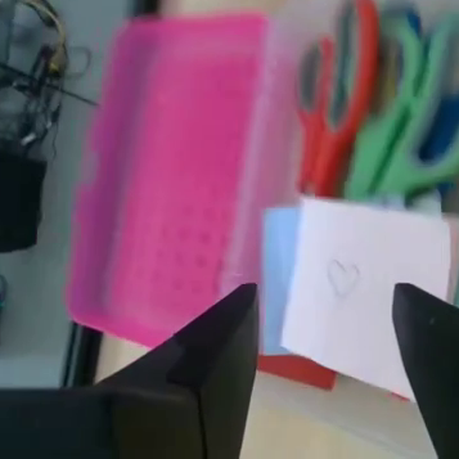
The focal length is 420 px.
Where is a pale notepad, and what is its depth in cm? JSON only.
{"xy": [368, 247], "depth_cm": 18.1}
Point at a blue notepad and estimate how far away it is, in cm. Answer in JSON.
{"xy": [279, 216], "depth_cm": 22.1}
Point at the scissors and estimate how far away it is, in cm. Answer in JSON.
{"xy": [340, 62], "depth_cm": 20.5}
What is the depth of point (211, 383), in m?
0.065
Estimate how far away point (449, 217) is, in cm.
16.1
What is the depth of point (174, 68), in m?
0.311
